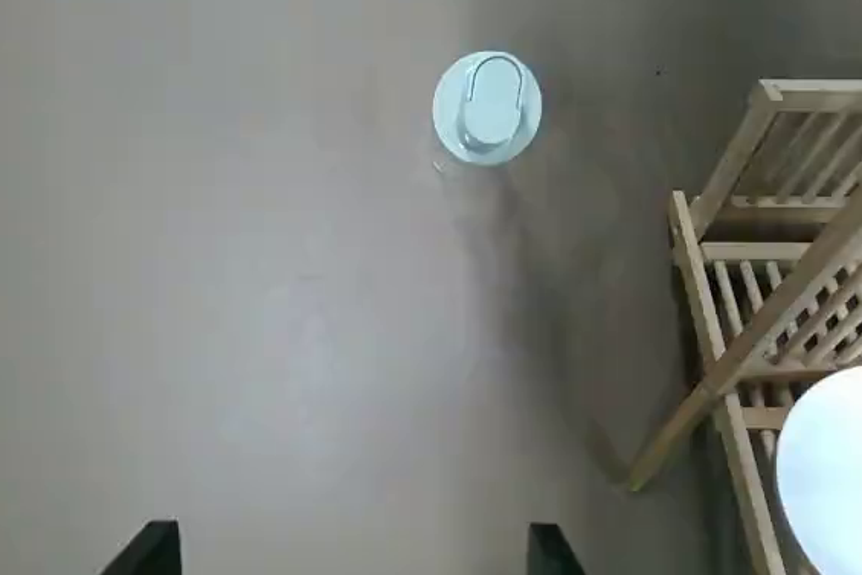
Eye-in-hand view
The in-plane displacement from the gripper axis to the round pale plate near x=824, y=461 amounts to 31.2 centimeters right and 6.7 centimeters down.
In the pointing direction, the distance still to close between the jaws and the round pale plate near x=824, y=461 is 25.7 centimeters.
